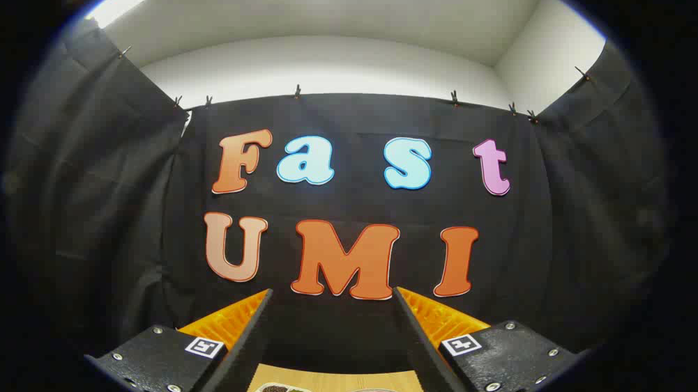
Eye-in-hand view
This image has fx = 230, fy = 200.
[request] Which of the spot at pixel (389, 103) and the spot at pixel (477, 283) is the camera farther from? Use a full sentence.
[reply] Comparing how far the spot at pixel (389, 103) and the spot at pixel (477, 283) are from the camera, the farther is the spot at pixel (389, 103).
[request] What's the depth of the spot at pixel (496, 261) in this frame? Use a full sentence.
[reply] In this image, the depth of the spot at pixel (496, 261) is roughly 70.2 centimetres.
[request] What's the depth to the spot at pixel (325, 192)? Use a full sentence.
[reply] The distance from the camera to the spot at pixel (325, 192) is 78.6 centimetres.
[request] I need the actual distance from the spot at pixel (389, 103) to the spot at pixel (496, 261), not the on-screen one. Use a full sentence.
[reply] The estimated distance from the spot at pixel (496, 261) to the spot at pixel (389, 103) is 82.4 centimetres.
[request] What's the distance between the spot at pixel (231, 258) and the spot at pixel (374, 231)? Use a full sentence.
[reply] As the crow flies, the spot at pixel (231, 258) to the spot at pixel (374, 231) is 55.4 centimetres.
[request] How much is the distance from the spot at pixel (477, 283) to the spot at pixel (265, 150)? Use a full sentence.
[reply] The spot at pixel (477, 283) and the spot at pixel (265, 150) sit about 100.1 centimetres from each other.
